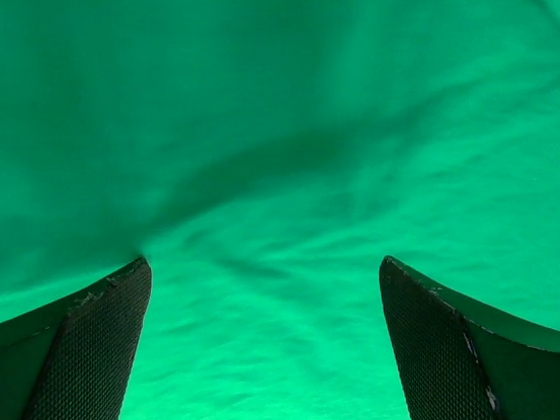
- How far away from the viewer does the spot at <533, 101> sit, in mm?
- Its depth is about 151 millimeters.
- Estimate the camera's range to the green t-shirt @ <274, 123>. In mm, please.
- 132 millimeters from the camera.
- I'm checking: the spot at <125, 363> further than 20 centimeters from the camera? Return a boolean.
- false
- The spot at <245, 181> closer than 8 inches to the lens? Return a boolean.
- true
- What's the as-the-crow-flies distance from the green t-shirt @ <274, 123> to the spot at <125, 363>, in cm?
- It's about 9.0 centimeters.
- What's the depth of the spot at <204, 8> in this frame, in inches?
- 4.2 inches from the camera.
